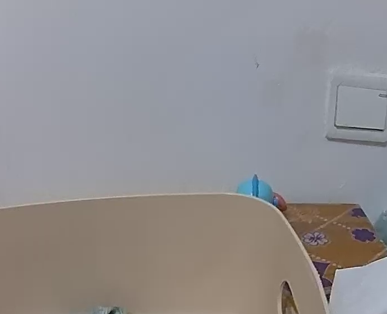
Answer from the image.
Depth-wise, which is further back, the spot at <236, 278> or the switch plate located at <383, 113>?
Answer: The switch plate located at <383, 113>.
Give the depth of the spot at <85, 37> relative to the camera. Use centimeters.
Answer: 47.5cm.
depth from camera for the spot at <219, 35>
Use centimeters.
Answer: 47.6cm.
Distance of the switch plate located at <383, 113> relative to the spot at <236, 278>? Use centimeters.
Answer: 32.2cm.
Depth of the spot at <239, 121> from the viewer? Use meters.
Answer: 0.511m.
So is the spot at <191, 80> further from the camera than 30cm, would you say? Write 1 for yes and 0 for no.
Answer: 1
